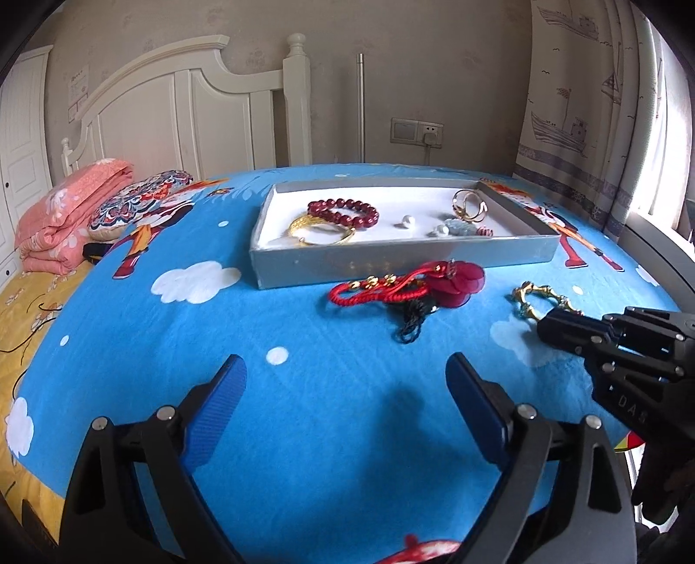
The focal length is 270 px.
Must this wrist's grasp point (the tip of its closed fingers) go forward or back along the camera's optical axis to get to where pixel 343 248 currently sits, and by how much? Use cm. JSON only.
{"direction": "forward", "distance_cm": 5.1}

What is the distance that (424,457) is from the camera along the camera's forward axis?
9.8 centimetres

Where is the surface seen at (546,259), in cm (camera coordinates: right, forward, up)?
(21.1, 22.5, 2.8)

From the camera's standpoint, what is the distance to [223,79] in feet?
2.097

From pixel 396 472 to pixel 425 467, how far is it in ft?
0.044

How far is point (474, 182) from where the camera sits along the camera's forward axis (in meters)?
0.341

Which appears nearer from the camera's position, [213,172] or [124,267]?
[124,267]

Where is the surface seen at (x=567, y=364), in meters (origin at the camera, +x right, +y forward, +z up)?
(0.148, 0.128, -0.053)

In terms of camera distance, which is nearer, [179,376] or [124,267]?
[179,376]

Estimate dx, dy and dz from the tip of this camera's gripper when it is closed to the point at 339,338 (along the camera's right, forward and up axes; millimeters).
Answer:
(-4, 27, 4)

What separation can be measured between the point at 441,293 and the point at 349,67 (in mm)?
862

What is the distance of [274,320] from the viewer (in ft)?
0.554

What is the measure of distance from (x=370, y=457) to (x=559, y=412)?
11.1 centimetres

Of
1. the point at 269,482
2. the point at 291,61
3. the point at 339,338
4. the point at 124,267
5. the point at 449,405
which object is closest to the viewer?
the point at 269,482

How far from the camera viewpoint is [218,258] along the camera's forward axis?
0.233 meters

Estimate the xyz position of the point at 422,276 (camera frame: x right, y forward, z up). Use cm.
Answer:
(5.3, 18.2, 0.7)

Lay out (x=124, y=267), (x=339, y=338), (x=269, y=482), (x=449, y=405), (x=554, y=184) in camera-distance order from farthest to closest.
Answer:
1. (x=554, y=184)
2. (x=124, y=267)
3. (x=339, y=338)
4. (x=449, y=405)
5. (x=269, y=482)

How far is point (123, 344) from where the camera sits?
14.3 centimetres

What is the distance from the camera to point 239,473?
90 millimetres

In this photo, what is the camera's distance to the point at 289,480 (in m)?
0.090

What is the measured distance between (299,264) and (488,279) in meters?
0.154

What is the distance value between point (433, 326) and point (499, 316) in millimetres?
54

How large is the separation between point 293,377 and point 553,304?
0.689 feet

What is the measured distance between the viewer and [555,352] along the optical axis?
137mm

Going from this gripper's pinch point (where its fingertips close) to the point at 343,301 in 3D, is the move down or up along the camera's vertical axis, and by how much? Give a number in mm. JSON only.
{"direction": "up", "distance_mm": 25}

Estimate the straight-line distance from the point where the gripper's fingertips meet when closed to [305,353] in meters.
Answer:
0.029

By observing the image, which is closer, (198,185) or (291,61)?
(198,185)
